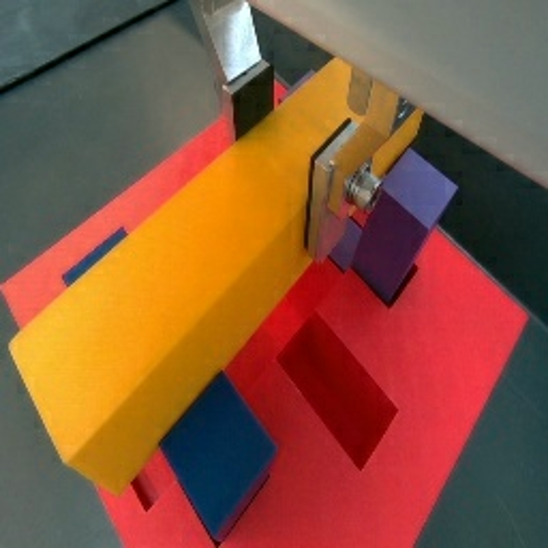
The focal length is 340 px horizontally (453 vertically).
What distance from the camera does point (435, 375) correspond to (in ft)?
0.617

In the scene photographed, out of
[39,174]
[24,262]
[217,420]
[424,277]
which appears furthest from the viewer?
[39,174]

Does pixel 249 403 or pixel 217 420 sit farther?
pixel 249 403

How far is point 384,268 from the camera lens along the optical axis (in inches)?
7.51

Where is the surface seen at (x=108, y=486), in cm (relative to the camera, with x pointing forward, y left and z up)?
(10.4, 5.0, -5.0)

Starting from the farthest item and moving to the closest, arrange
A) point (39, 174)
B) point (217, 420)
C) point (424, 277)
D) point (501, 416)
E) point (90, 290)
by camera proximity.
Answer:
point (39, 174)
point (501, 416)
point (424, 277)
point (217, 420)
point (90, 290)

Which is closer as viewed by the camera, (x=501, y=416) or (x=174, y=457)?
(x=174, y=457)

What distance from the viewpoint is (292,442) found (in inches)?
6.70

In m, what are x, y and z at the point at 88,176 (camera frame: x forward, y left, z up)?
(0.302, 0.163, 0.066)

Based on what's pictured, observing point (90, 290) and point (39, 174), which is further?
point (39, 174)

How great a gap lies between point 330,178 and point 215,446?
0.264 feet

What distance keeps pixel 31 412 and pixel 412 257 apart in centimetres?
24.8

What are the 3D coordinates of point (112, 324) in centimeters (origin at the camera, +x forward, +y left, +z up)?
(9.7, 4.5, -1.1)

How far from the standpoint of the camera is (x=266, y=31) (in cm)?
34.1

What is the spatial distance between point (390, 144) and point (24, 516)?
0.856 ft

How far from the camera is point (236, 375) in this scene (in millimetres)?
193

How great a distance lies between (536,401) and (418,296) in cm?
12.4

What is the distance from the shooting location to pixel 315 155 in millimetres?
111

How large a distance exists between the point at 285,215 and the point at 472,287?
15.7 centimetres

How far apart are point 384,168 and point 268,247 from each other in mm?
92

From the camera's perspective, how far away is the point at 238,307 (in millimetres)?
117

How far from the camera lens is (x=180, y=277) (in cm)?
10.5

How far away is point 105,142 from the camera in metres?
0.319
